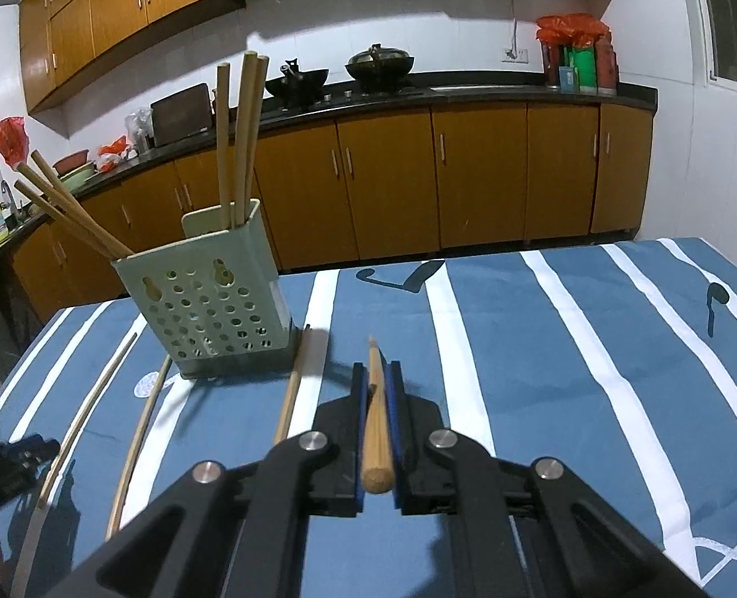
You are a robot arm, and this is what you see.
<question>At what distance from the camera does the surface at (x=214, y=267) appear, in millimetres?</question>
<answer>235 mm</answer>
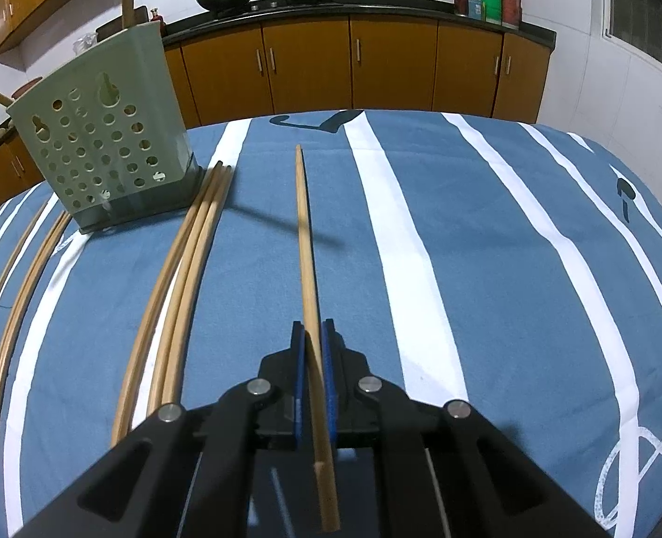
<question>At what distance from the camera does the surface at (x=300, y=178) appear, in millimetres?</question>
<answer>208 mm</answer>
